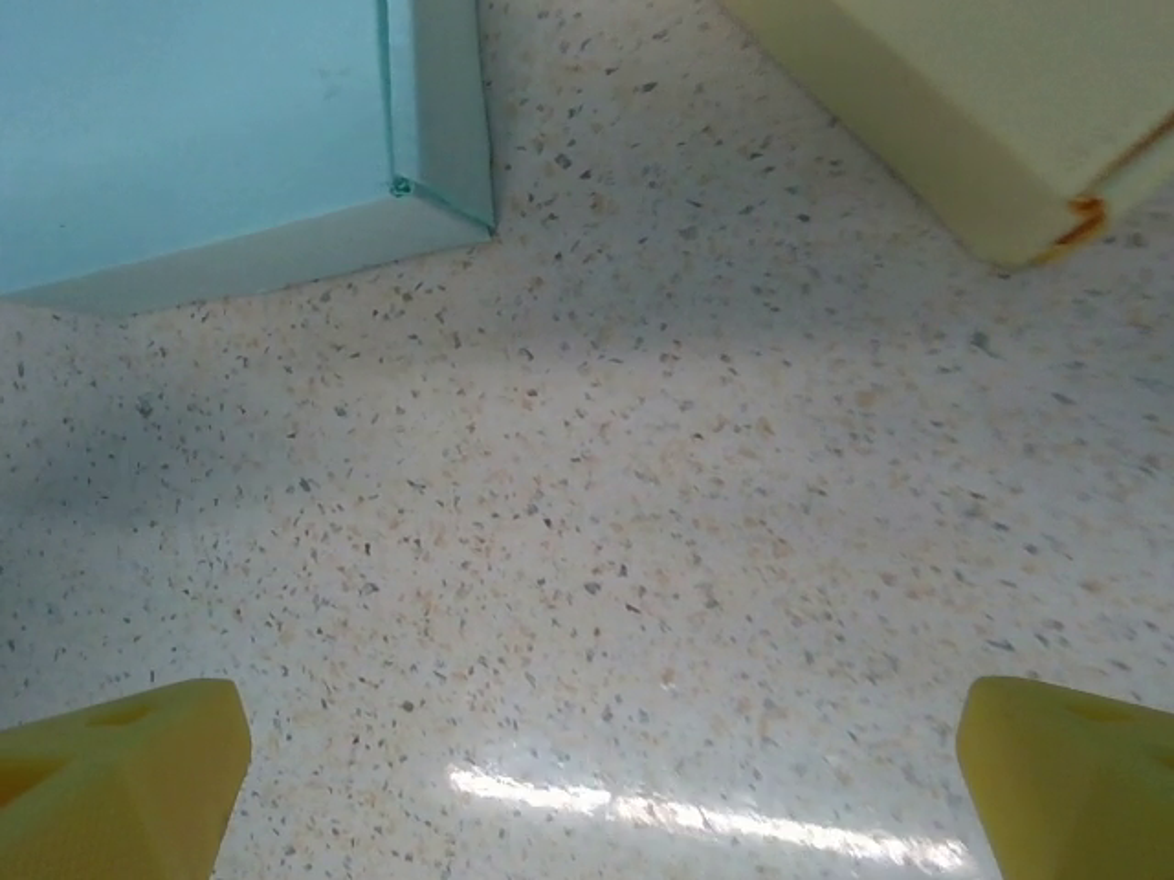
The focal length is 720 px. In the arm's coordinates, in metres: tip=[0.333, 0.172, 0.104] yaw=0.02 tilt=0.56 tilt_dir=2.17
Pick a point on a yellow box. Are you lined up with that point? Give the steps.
Yellow box: pixel (954, 92)
Where the gripper would land: (720, 585)
Error right in the image ~ 0.050 m
Error up in the image ~ 0.094 m
Image right, in the arm's axes = (cos(yaw), sin(yaw)) = (cos(0.02), sin(0.02)) = (1.000, 0.020)
Image up, in the arm's axes = (-sin(yaw), cos(yaw)) = (-0.020, 1.000)
Move = error right * image right + error up * image up = 0.050 * (1.000, 0.020) + 0.094 * (-0.020, 1.000) = (0.048, 0.095) m
Target = tip + move = (0.333, 0.172) + (0.048, 0.095) = (0.381, 0.267) m
Distance to move = sqrt(0.048**2 + 0.095**2) = 0.106 m
Lined up (within 0.02 m)? 0.106 >= 0.02, so no
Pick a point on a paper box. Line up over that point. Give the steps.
Paper box: pixel (202, 129)
Where the gripper would land: (720, 585)
Error right in the image ~ -0.118 m
Error up in the image ~ 0.115 m
Image right, in the arm's axes = (cos(yaw), sin(yaw)) = (cos(0.02), sin(0.02)) = (1.000, 0.020)
Image up, in the arm's axes = (-sin(yaw), cos(yaw)) = (-0.020, 1.000)
Move = error right * image right + error up * image up = -0.118 * (1.000, 0.020) + 0.115 * (-0.020, 1.000) = (-0.120, 0.113) m
Target = tip + move = (0.333, 0.172) + (-0.120, 0.113) = (0.213, 0.285) m
Distance to move = sqrt((-0.120)**2 + 0.113**2) = 0.165 m
Lined up already (within 0.02 m)? 0.165 >= 0.02, so no
